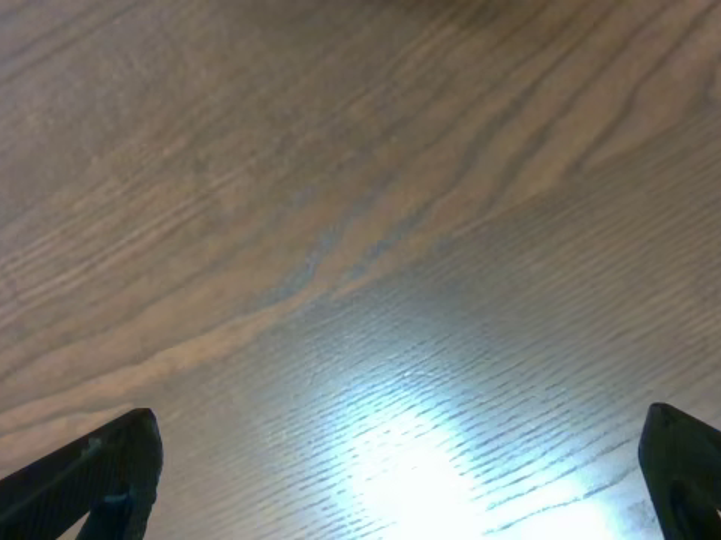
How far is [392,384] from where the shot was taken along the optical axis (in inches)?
10.82

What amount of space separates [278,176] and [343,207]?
0.129 feet

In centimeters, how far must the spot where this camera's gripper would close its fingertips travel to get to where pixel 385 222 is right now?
17.8

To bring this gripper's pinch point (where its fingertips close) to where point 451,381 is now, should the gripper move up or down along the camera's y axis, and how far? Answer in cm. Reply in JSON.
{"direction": "down", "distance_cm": 2.8}

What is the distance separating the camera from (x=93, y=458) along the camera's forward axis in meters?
0.08

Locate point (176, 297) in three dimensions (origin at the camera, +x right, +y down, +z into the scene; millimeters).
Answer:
(-105, 16, 289)

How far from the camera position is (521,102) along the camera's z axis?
0.791ft

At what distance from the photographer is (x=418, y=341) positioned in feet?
0.88

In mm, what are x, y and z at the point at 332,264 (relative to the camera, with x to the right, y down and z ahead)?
(-15, -3, 270)

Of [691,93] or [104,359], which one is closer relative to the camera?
[691,93]

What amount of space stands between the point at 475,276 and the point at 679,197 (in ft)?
0.36

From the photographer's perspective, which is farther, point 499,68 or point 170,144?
point 170,144

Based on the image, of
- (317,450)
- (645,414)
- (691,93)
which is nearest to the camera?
(691,93)

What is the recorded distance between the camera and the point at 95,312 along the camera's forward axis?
299 millimetres

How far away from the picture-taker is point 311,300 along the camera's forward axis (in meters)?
0.28

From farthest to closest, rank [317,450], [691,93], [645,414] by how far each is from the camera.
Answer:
[317,450]
[645,414]
[691,93]

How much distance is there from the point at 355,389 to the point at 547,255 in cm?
13.0

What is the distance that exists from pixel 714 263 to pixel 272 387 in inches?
9.79

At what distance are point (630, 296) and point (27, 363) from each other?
354 millimetres

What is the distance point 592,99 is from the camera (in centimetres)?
23.5

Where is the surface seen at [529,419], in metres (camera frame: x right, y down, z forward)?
(0.094, 0.083, 0.265)

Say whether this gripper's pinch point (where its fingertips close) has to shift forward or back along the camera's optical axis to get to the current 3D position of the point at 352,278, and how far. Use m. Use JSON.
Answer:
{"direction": "forward", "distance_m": 0.175}

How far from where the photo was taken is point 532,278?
0.831 ft

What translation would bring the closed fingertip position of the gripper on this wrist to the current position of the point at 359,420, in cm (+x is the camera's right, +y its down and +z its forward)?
(-0.7, 5.2, 18.7)

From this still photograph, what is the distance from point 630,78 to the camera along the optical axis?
231 millimetres

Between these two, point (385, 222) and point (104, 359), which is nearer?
point (385, 222)

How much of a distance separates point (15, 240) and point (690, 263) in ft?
1.24
